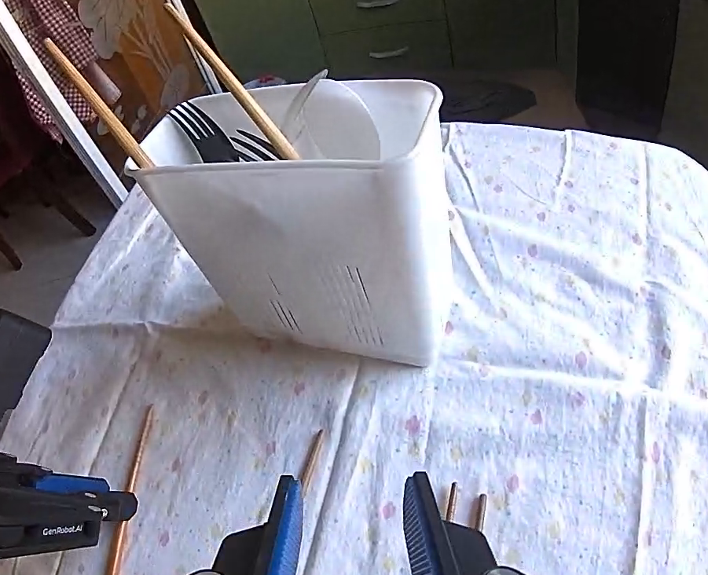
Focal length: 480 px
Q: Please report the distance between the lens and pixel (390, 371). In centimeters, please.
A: Approx. 29.4 centimeters
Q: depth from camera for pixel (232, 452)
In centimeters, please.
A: Approx. 28.3 centimeters
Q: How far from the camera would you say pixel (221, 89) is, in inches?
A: Approx. 71.1 inches
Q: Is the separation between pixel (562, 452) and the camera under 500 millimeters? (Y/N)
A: Y
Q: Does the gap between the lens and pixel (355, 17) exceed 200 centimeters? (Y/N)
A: N
